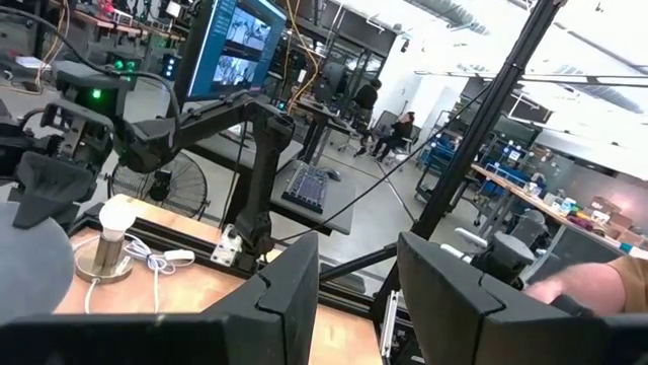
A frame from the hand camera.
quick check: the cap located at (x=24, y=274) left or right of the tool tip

left

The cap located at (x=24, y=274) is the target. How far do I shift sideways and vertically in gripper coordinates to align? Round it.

11 inches left, then 5 inches down

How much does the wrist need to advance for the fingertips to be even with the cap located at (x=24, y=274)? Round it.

~6 inches

